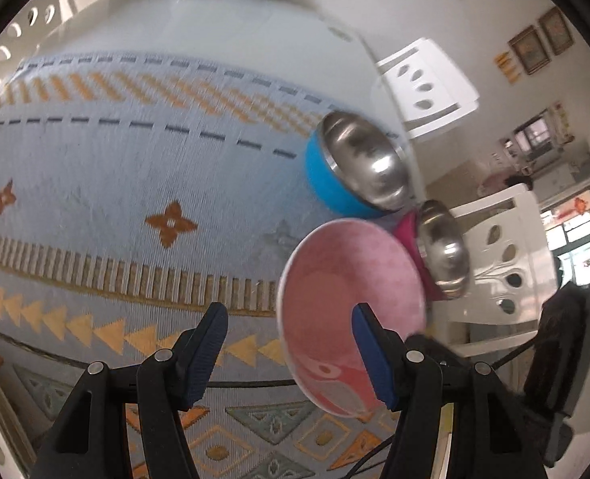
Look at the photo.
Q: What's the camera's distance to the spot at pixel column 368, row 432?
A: 193 mm or so.
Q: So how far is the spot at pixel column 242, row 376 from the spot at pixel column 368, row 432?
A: The distance is about 155 mm.
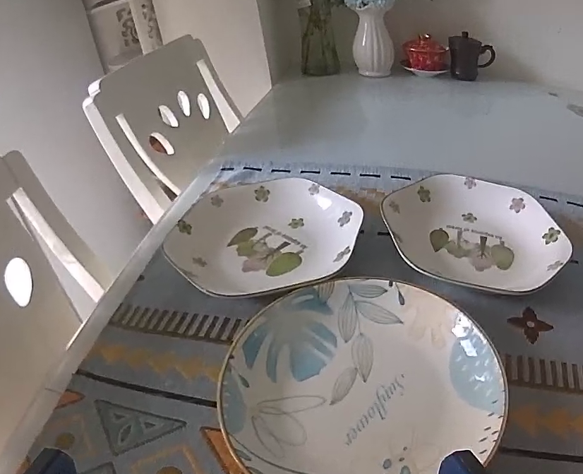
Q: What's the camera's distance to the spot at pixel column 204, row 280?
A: 384 mm or so.
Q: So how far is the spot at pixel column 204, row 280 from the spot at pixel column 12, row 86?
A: The distance is about 850 mm.
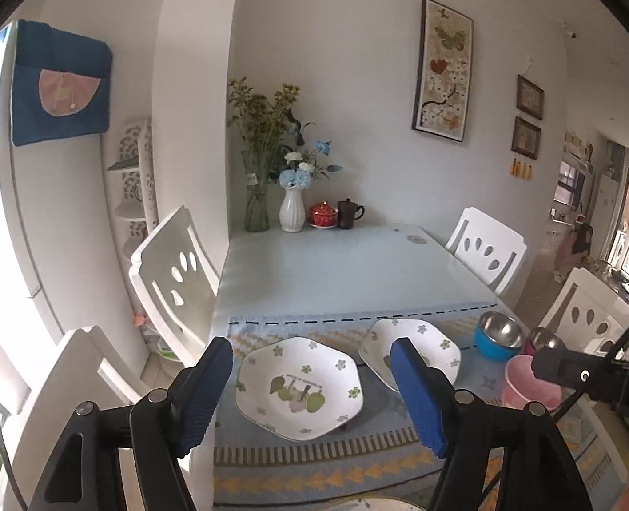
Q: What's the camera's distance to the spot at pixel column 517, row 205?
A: 1213 mm or so.
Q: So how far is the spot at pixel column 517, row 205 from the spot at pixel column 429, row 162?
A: The distance is about 685 mm.
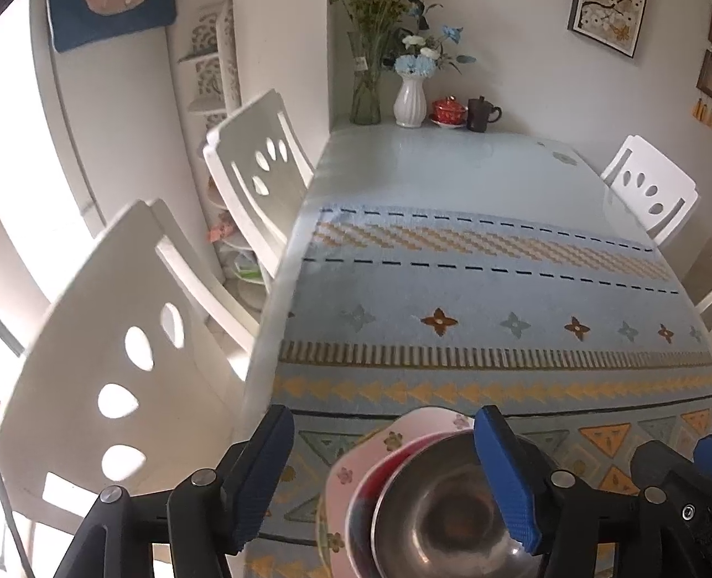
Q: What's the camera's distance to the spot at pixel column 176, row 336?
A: 365 mm or so.
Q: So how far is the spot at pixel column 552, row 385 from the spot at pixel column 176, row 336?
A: The distance is about 444 mm.
